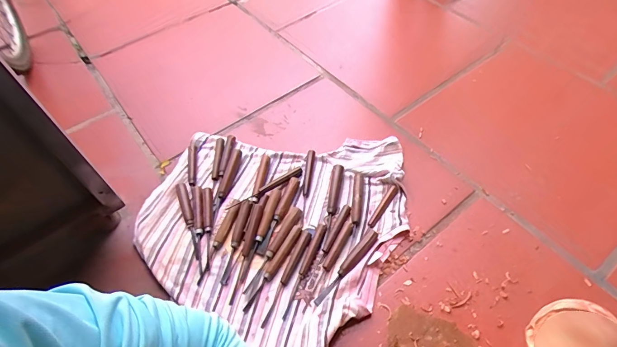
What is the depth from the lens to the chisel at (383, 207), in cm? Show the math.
Edge pixels: (396, 185), (368, 226)
Actual span across the line of sight ≈ 10.2 cm
Span in the image = √((396 − 368)² + (226 − 185)²) = 50 px
Focal length ≈ 350 px
Depth = focal length × actual span / span in the image = 350 × 10.2 / 50 = 71.4 cm
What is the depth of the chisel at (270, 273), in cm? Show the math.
Edge pixels: (302, 231), (243, 309)
Actual span across the line of sight ≈ 18.2 cm
Span in the image = √((302 − 243)² + (309 − 231)²) = 98 px
Depth = focal length × actual span / span in the image = 350 × 18.2 / 98 = 65.0 cm
